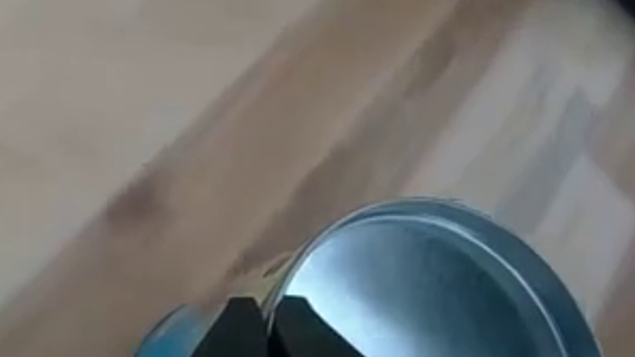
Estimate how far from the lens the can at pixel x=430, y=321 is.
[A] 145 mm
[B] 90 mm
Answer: A
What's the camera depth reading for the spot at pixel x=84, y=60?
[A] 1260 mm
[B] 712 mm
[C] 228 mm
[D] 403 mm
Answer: C
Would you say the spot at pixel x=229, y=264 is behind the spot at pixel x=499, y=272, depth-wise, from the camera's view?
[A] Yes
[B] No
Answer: A
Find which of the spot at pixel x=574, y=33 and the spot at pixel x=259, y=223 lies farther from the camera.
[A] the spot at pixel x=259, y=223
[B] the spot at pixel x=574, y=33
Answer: B
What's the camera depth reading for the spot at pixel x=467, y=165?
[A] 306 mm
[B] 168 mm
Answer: A
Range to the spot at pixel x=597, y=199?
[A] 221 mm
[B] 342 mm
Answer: B
